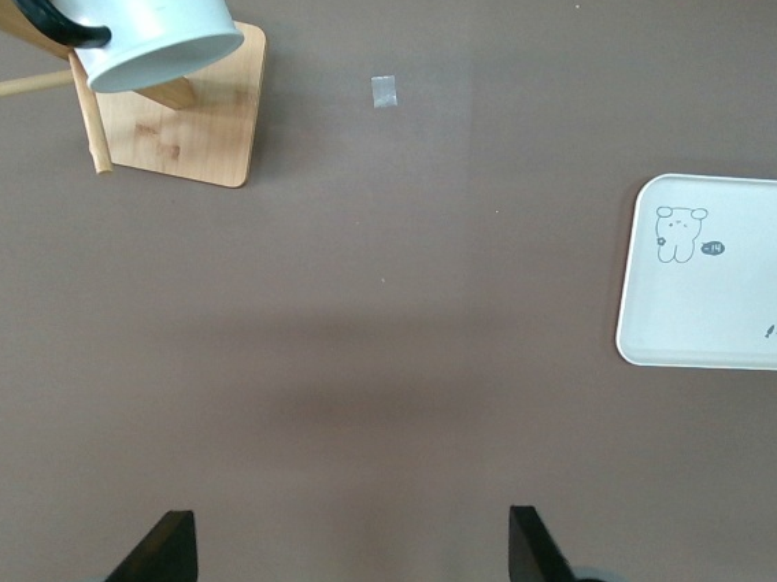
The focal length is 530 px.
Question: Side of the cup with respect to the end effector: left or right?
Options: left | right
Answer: left

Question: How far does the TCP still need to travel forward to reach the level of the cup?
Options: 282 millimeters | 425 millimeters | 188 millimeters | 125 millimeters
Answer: 125 millimeters

